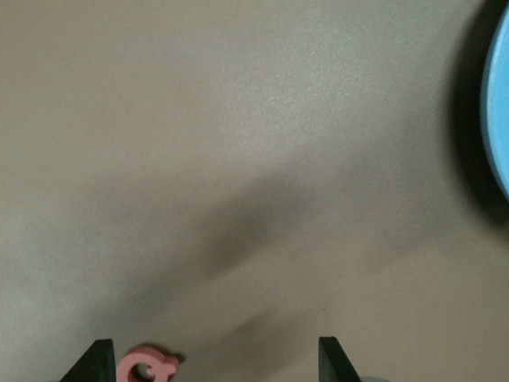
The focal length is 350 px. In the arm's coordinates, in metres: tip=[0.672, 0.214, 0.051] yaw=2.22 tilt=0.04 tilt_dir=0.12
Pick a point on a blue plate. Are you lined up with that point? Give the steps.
Blue plate: pixel (504, 78)
Spot straight below the gripper: (224, 298)
Gap right in the image ≈ 0.157 m
Gap up in the image ≈ 0.129 m
Image right, in the arm's axes = (cos(yaw), sin(yaw)) = (cos(2.22), sin(2.22)) = (-0.605, 0.797)
Image up, in the arm's axes = (-sin(yaw), cos(yaw)) = (-0.797, -0.605)
Move = gap right × image right + gap up × image up = 0.157 × (-0.605, 0.797) + 0.129 × (-0.797, -0.605) = (-0.198, 0.047) m
New position = tip + move = (0.672, 0.214) + (-0.198, 0.047) = (0.474, 0.261) m
Length of the move = √((-0.198)² + 0.047²) = 0.204 m
Lined up (within 0.02 m)? 0.204 ≥ 0.02, so no
